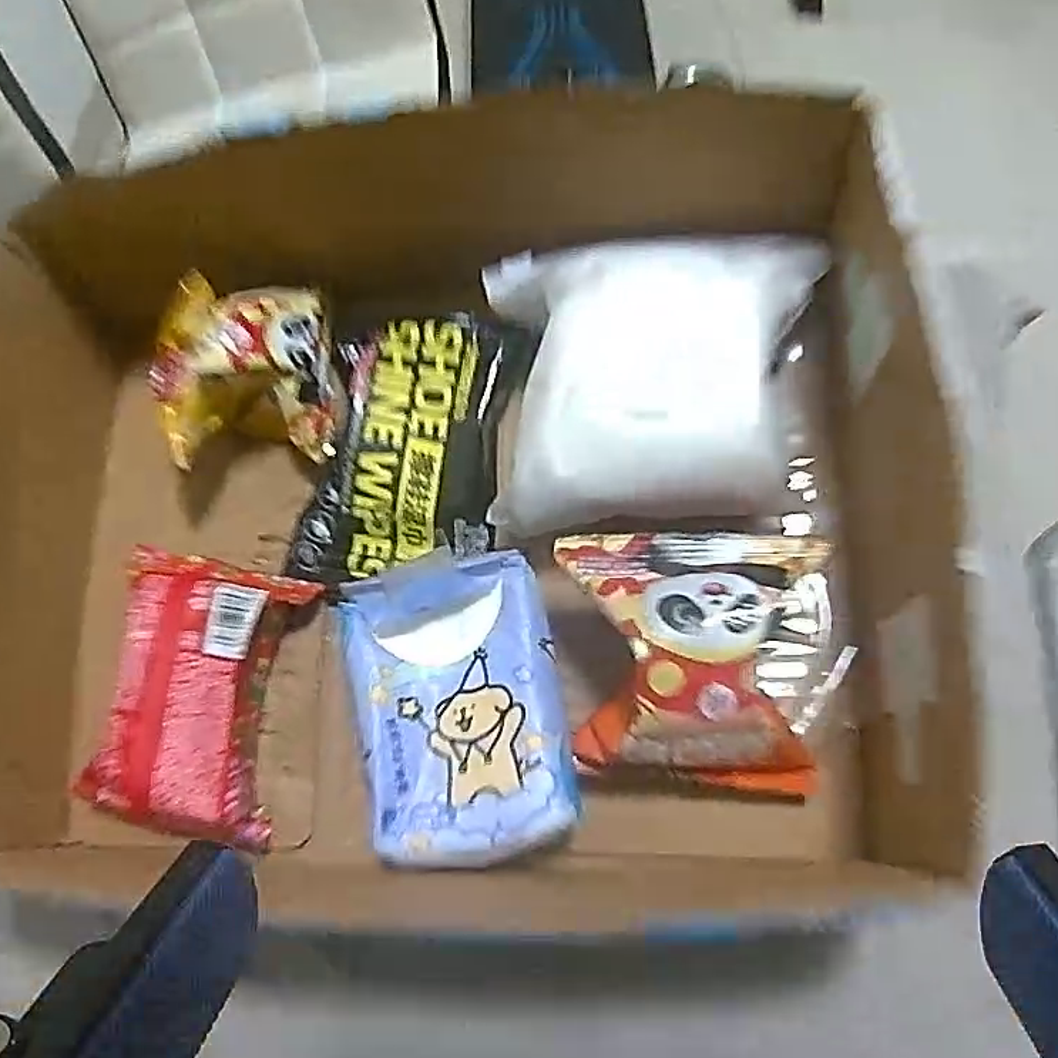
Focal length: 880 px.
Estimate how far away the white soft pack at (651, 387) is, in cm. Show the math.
True size ≈ 8.4 cm
Edges: (535, 369), (787, 409)
Apparent size = sqrt((787 - 535)^2 + (409 - 369)^2) = 255 px
Distance from the camera = focal length * true size / apparent size = 880 * 8.4 / 255 = 29.0 cm
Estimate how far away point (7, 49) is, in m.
0.654
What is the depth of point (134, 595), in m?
0.294
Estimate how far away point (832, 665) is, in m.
0.309
